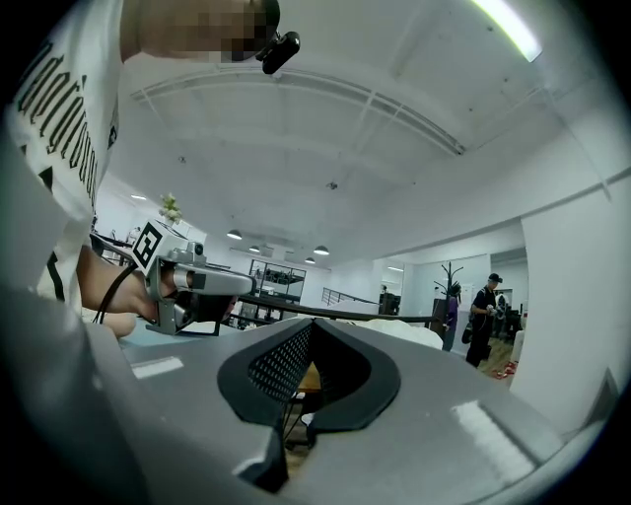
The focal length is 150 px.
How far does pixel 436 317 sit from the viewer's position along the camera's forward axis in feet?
5.649

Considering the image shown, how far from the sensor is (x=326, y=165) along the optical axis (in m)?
2.955

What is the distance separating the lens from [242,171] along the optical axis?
131.15 inches

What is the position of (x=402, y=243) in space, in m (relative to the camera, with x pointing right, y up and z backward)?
(1.853, 0.086, -2.906)

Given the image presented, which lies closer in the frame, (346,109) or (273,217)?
(346,109)

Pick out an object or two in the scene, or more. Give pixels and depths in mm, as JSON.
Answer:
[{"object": "garment", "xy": [406, 333], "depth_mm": 440}]

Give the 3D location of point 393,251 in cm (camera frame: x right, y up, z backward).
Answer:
(178.1, -8.7, -316.3)

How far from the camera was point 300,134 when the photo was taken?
232.4cm

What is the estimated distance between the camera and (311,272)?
24.524 ft

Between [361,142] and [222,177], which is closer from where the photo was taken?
[361,142]

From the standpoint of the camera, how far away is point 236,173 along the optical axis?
3.382 metres

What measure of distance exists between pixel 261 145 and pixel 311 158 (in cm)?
106.0

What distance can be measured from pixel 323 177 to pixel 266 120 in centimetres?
171.3

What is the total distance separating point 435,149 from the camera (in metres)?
1.840

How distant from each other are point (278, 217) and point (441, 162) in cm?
488.6

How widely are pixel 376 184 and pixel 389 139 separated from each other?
1.253 metres

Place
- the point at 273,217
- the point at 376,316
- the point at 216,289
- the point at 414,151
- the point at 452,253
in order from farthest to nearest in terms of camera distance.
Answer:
the point at 273,217
the point at 452,253
the point at 414,151
the point at 376,316
the point at 216,289

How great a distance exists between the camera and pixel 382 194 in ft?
11.492
